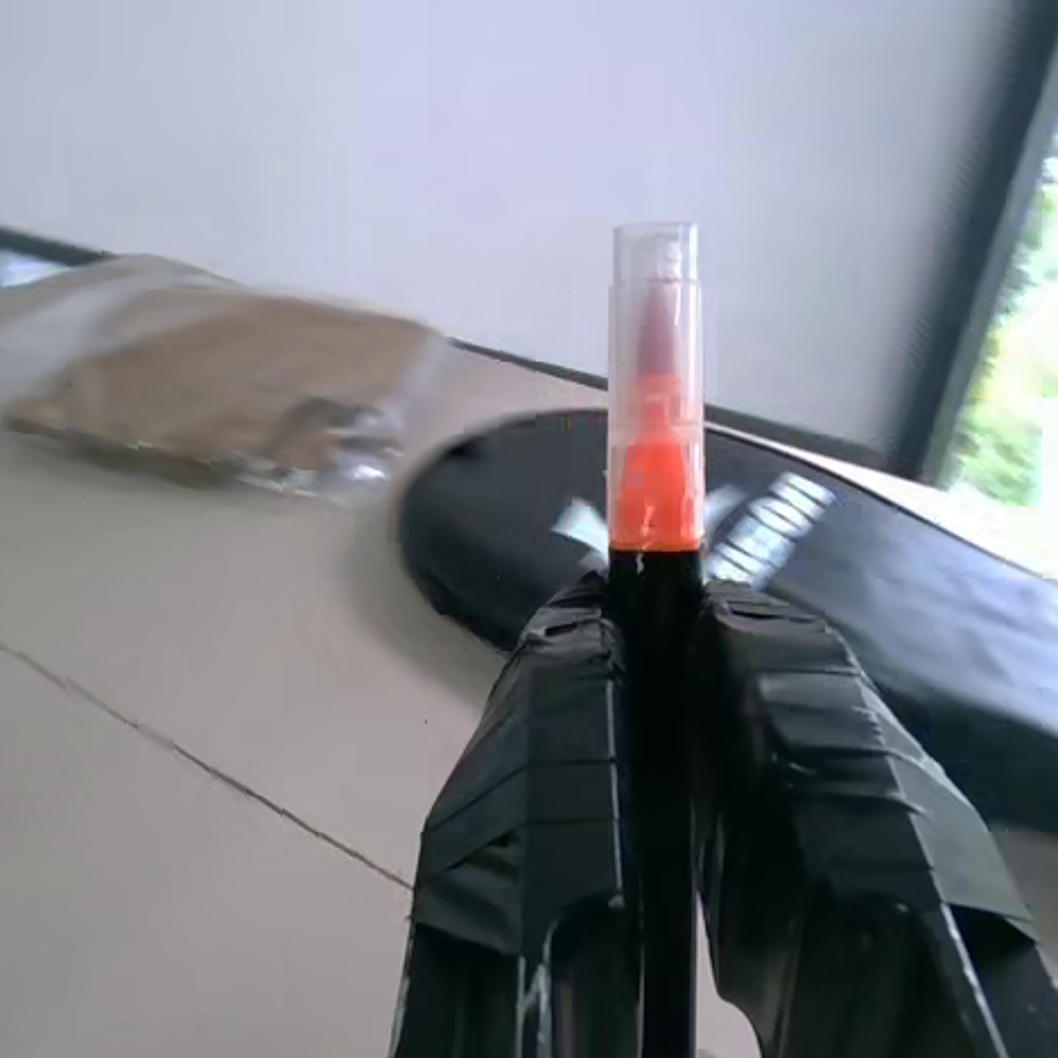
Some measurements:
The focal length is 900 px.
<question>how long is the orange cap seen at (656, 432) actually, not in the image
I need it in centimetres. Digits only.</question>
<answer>4</answer>
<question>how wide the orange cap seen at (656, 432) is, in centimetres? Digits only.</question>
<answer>1</answer>
